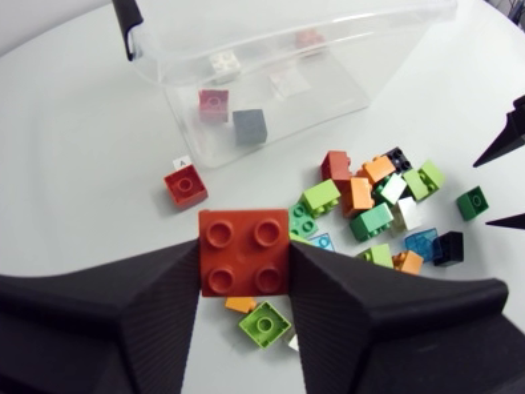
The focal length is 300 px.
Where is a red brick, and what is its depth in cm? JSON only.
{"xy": [245, 252], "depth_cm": 9.9}
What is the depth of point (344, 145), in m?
0.33
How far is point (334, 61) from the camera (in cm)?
22.1
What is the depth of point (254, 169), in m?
0.31
